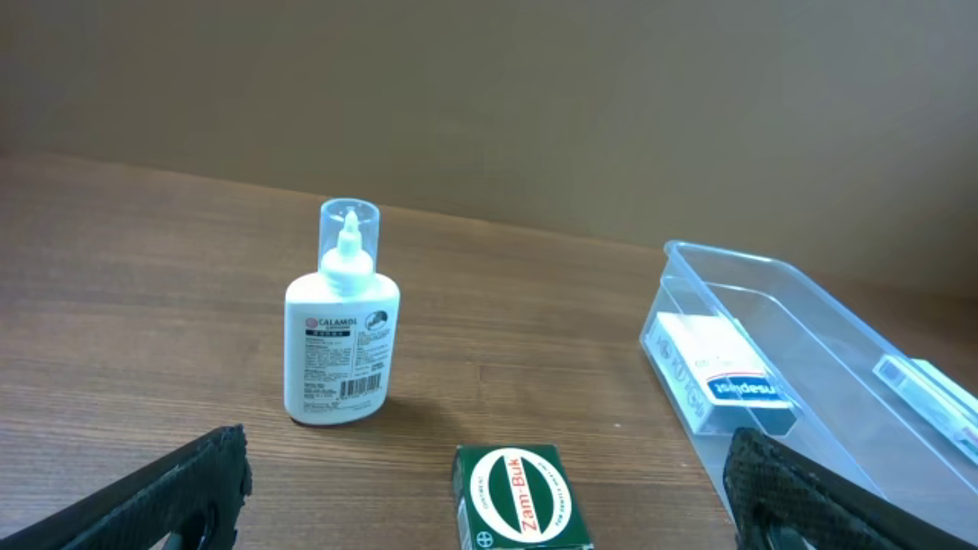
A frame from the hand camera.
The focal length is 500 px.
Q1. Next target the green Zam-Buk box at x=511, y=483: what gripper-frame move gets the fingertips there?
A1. 12 mm to the right; 147 mm down; 121 mm forward

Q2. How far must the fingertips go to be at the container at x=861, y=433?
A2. 393 mm

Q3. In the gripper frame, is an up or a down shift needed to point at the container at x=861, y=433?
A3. down

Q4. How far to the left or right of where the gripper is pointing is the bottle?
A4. 78 mm to the left

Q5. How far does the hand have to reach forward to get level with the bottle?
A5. 159 mm

